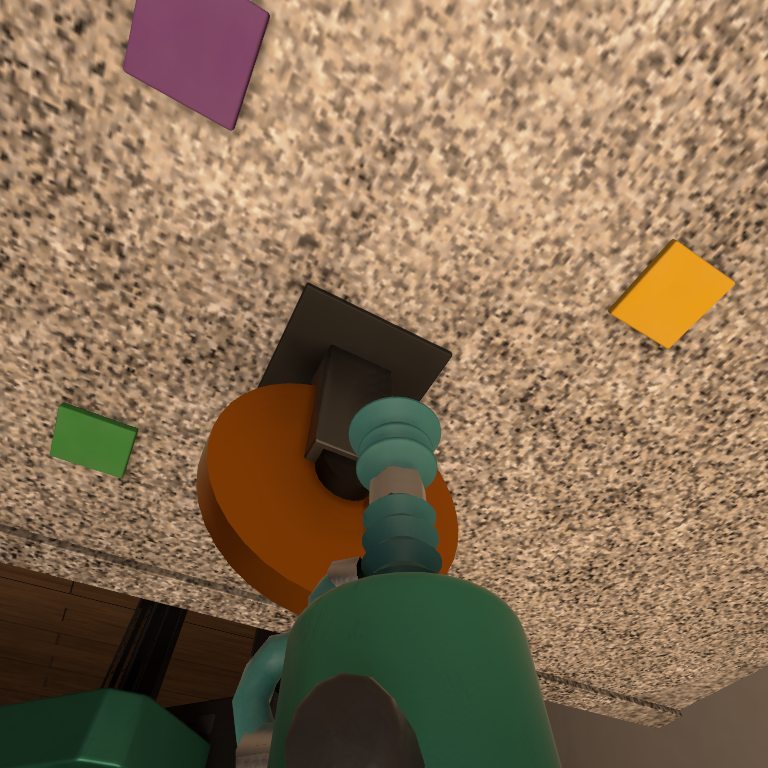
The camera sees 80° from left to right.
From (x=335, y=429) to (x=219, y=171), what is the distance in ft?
0.65

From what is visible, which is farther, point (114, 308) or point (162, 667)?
point (162, 667)

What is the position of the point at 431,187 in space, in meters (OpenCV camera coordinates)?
(0.034, -0.142, 0.332)

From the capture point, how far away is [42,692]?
2.70 metres

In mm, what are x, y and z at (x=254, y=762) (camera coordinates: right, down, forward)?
(-19, 55, 67)

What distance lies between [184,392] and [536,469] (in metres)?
0.36

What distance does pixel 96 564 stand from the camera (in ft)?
1.81

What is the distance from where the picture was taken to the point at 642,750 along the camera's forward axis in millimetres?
2079

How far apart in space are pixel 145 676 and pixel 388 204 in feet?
3.86

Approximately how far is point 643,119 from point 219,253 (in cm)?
31.5

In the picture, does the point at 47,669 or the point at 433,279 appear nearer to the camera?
the point at 433,279

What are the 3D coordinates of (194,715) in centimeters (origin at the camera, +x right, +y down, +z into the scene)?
(-34.8, 60.9, 84.4)

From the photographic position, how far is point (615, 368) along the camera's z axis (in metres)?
0.42

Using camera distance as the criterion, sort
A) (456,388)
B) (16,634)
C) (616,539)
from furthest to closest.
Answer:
(16,634)
(616,539)
(456,388)

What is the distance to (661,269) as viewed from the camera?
360mm

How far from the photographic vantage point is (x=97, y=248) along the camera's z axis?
35.2cm

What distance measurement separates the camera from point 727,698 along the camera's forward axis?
6.145 ft

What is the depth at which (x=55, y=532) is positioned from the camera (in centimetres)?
53.3

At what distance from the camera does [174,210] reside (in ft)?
1.11

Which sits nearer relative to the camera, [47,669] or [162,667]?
[162,667]

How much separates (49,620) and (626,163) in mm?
2991

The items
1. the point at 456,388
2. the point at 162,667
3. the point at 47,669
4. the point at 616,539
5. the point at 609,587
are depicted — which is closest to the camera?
the point at 456,388

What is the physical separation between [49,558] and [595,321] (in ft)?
2.13
